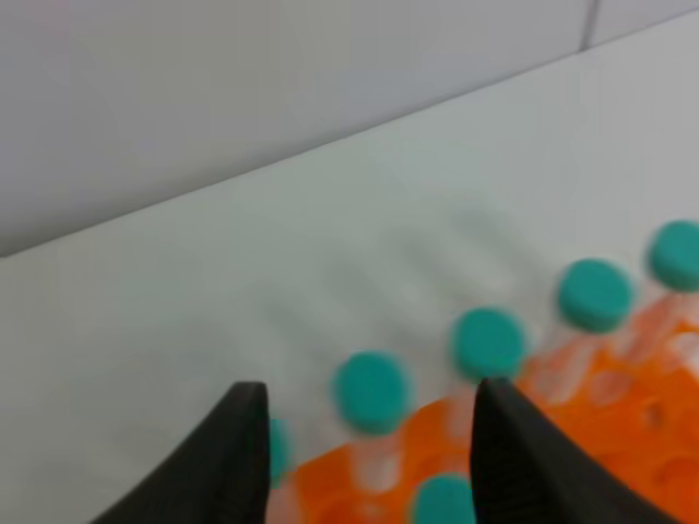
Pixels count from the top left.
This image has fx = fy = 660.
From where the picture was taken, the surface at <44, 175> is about 37 cm away.
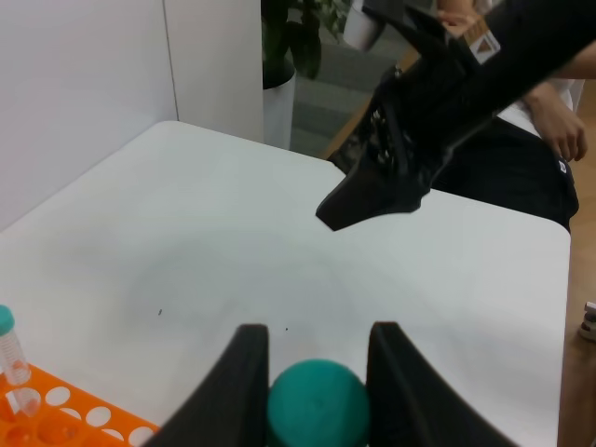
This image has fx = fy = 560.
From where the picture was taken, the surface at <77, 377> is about 49 cm away.
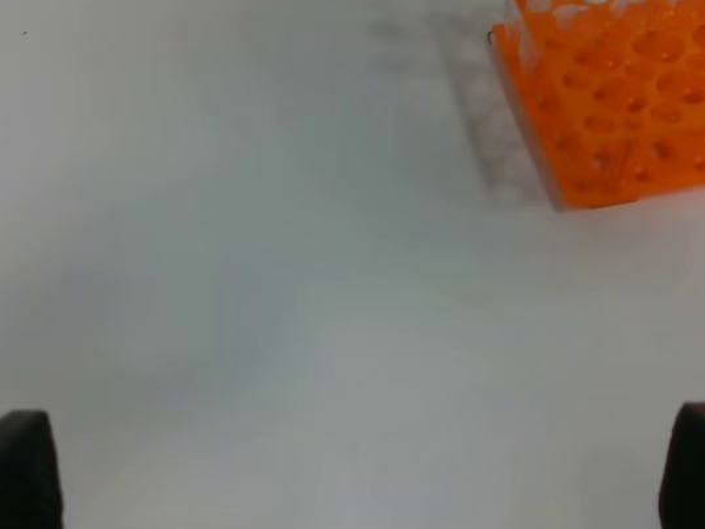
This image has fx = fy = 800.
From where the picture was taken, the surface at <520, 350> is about 38 cm away.
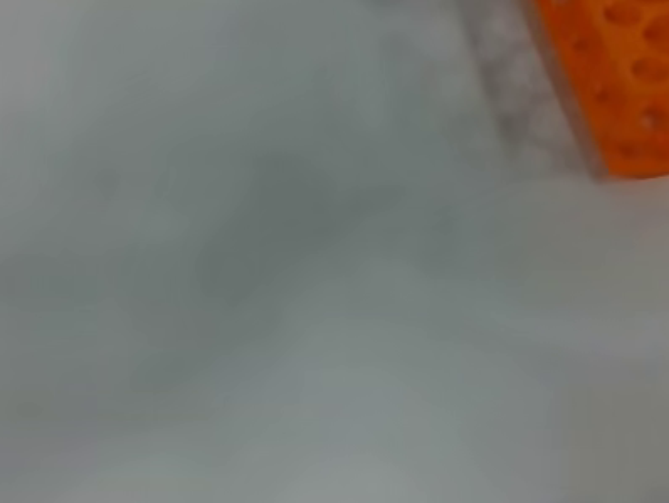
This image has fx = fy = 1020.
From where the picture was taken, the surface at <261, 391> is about 38 cm away.
